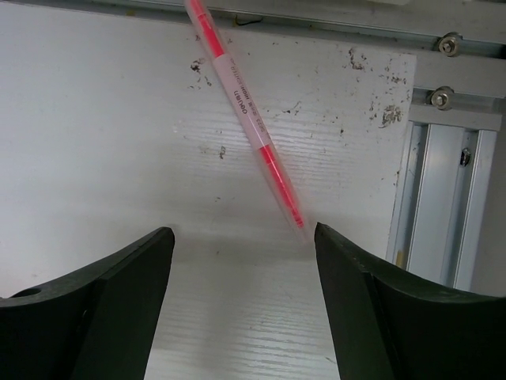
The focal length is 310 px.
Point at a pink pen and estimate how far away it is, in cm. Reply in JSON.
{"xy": [227, 70], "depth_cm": 15.9}
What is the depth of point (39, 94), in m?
0.16
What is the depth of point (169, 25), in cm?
15.8
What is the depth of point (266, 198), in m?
0.17
